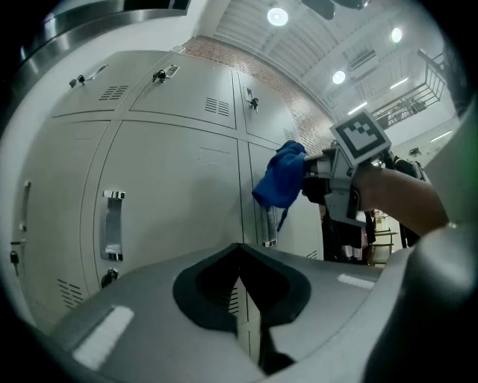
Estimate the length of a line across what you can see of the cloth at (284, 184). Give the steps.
Actual size ≈ 6.2 cm
Opposite edges: (265, 175), (298, 192)
Size in the image = √((298 - 265)² + (192 - 175)²) = 37 px
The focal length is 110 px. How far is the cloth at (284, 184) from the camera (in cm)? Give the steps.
Distance = focal length · actual size / size in the image = 110 · 6.2 / 37 = 18.4 cm
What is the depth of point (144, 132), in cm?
16.6
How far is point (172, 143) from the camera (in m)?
0.189
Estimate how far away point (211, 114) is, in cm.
25.0
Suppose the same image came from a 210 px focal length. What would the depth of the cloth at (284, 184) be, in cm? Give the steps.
Distance = focal length · actual size / size in the image = 210 · 6.2 / 37 = 35.2 cm
